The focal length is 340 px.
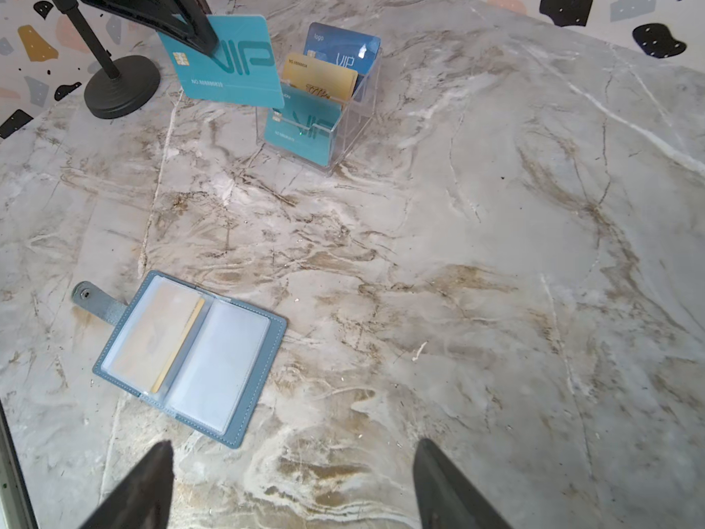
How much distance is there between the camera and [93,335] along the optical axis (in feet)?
0.982

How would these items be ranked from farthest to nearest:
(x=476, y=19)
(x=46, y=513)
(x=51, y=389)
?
(x=476, y=19) > (x=51, y=389) > (x=46, y=513)

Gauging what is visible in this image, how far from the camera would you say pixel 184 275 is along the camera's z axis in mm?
325

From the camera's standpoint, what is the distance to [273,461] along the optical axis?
0.828ft

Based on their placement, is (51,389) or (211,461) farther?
(51,389)

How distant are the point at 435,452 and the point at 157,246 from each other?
346 millimetres

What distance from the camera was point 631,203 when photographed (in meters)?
0.340

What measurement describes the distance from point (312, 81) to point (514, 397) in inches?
12.94

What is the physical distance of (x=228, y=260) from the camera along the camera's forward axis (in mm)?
330

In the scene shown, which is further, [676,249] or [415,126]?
[415,126]

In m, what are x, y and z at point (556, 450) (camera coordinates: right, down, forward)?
(0.132, 0.116, 0.258)

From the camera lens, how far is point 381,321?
298 millimetres

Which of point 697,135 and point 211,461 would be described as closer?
point 211,461

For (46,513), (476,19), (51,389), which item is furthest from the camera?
(476,19)

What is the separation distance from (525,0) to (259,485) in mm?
593

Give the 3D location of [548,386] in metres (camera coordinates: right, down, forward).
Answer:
(0.136, 0.082, 0.276)

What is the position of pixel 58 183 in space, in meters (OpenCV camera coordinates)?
(-0.384, -0.099, 0.389)

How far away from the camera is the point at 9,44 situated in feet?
1.430

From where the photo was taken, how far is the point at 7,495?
0.241 m

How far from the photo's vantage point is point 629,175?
0.352 metres

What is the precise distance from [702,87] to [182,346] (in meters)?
0.540

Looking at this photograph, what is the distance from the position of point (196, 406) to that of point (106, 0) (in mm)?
265

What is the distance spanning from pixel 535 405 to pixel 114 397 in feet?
1.106
